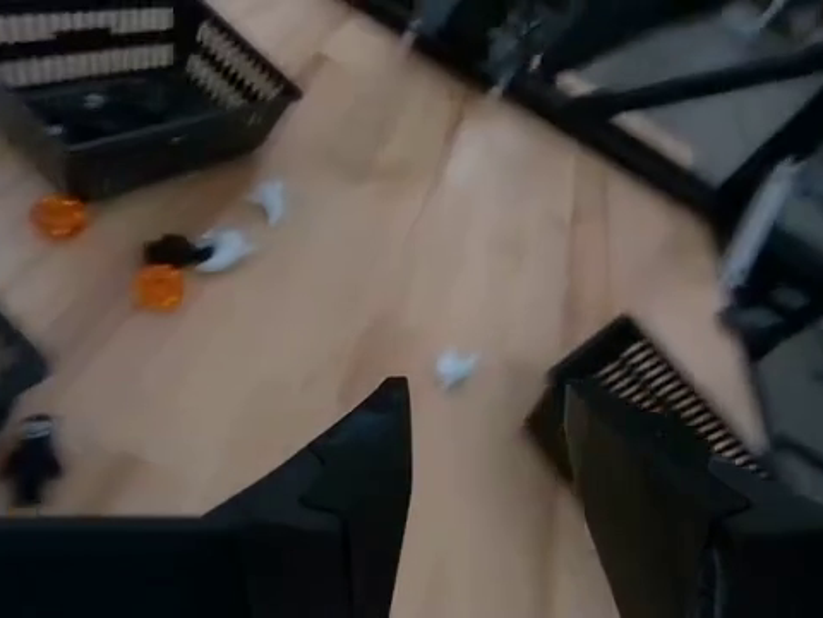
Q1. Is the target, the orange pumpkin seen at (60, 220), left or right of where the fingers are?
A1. Left

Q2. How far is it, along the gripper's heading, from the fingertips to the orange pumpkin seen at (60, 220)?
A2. ~18.0 cm

